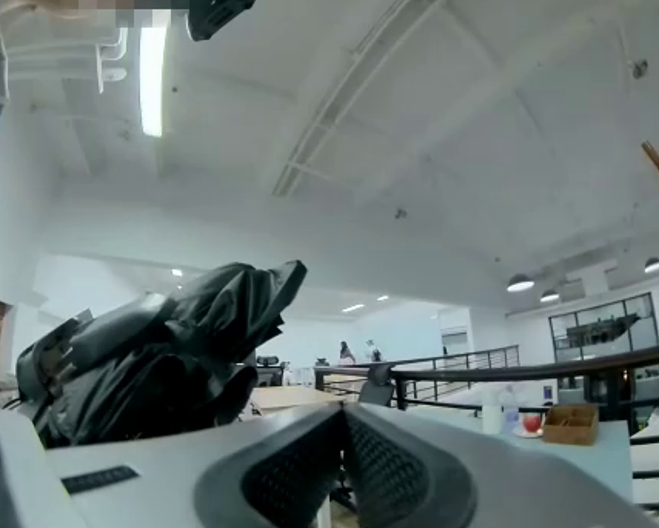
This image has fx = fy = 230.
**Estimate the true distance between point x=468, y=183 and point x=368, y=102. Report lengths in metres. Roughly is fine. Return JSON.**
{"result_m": 2.2}

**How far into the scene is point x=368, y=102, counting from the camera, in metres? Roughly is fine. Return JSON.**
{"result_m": 2.2}

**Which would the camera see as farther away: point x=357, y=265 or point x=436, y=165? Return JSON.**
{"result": "point x=357, y=265"}

